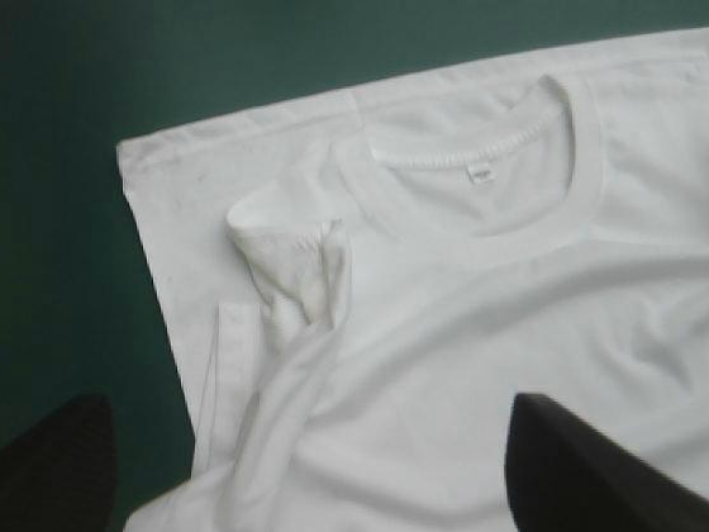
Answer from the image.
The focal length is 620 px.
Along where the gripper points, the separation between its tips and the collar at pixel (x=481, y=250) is 28.6 centimetres.
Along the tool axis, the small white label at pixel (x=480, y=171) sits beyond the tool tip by 32.1 centimetres.
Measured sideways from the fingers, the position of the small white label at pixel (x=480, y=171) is 11.7 centimetres right.
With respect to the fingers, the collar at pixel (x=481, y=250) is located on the right.
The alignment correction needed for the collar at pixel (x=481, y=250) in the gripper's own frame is 11.3 centimetres right and 5.9 centimetres down.
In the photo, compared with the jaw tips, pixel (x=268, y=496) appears lower.
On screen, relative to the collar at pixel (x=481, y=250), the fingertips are lower.
